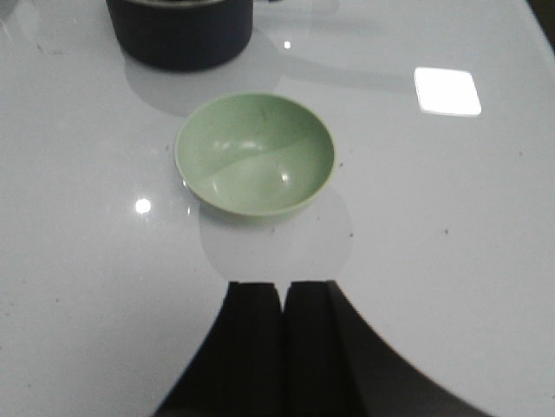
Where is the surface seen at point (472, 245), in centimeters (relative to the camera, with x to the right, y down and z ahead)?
(17.8, 4.2, 38.7)

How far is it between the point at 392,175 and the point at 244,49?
0.785 ft

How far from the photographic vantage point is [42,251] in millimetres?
352

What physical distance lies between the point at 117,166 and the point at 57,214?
0.222ft

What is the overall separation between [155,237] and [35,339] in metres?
0.11

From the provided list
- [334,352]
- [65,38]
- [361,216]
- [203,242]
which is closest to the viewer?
[334,352]

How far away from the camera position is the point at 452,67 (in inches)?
20.85

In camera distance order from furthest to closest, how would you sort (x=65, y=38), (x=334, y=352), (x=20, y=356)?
(x=65, y=38) → (x=20, y=356) → (x=334, y=352)

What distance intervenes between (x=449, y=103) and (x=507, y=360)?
283mm

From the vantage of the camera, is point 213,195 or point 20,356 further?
point 213,195

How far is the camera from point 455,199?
41.6 cm

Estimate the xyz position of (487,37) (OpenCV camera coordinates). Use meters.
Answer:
(0.283, -0.213, 0.571)

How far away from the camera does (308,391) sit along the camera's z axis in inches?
3.12

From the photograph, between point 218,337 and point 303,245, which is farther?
point 303,245

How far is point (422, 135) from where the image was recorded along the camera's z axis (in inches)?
18.13

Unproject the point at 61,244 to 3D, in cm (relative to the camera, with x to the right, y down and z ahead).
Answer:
(-17.7, 3.8, 35.7)

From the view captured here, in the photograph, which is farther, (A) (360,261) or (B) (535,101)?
(B) (535,101)

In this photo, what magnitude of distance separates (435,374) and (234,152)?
26.2cm

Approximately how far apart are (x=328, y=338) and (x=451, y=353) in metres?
0.28

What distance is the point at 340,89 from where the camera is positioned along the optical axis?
49.1 centimetres

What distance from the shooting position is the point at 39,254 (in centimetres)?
35.0

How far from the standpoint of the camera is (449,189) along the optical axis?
421mm

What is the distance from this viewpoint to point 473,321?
0.35 m
